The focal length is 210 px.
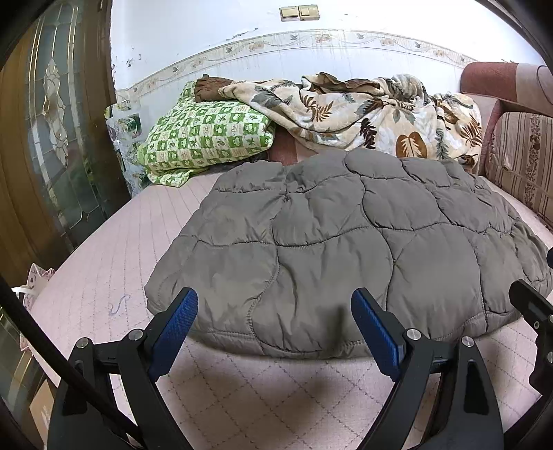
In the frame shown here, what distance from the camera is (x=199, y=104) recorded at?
2.098ft

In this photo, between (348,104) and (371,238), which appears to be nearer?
(371,238)

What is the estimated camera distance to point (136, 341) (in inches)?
2.43

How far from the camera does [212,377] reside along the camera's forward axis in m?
0.159

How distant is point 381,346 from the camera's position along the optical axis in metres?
0.070

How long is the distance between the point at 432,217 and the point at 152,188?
82.3 cm

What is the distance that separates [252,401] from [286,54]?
3.498 feet

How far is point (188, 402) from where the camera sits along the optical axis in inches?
5.29

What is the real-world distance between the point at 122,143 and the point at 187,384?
1061mm

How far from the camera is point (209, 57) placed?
717mm

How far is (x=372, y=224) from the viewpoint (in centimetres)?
17.4

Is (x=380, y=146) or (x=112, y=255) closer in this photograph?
(x=112, y=255)

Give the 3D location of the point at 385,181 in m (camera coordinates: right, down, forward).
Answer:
(0.128, -0.057, 0.220)

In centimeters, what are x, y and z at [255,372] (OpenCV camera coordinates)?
(-1.8, 12.9, 16.4)

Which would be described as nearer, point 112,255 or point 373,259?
point 373,259

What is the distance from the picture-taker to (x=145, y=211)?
0.532m

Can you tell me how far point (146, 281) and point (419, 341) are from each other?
342mm
